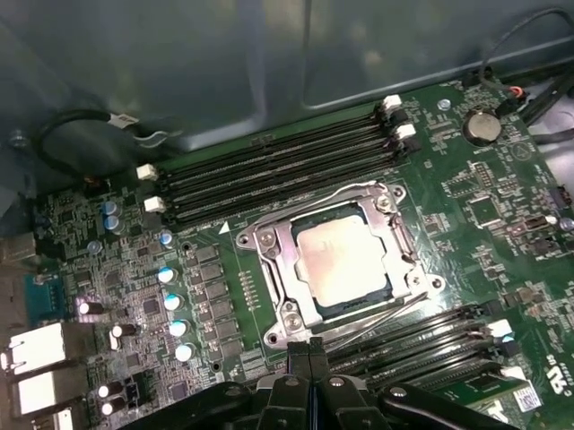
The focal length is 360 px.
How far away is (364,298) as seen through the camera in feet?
0.619

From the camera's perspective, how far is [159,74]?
157mm

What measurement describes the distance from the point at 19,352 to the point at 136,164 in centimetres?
11.2

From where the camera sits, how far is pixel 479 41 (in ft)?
0.677

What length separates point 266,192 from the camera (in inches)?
8.16

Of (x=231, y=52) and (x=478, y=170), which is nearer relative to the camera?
(x=231, y=52)

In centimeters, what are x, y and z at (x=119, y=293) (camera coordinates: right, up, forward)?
(-9.0, -4.1, 19.3)

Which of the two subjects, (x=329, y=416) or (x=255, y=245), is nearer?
(x=329, y=416)

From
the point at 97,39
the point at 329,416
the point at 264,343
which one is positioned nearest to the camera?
the point at 329,416

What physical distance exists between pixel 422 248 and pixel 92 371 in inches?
7.43

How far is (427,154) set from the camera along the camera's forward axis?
8.56 inches

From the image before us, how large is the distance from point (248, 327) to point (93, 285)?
0.291 ft

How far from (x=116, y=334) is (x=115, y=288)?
28mm

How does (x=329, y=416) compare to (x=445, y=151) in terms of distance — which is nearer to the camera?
(x=329, y=416)

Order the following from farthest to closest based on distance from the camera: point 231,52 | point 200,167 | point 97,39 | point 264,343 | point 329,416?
point 200,167 > point 264,343 > point 231,52 > point 97,39 > point 329,416

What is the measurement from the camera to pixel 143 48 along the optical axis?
14.2 centimetres

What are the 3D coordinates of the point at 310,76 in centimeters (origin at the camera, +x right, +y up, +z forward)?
(1.4, 7.6, 18.9)

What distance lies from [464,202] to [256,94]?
0.444 ft

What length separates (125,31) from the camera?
0.433ft

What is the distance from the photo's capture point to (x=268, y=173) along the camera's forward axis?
0.212m

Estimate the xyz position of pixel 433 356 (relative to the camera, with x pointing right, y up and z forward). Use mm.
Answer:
(77, -71, 182)

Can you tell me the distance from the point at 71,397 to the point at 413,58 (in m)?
0.250

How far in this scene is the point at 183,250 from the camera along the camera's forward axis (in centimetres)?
20.0
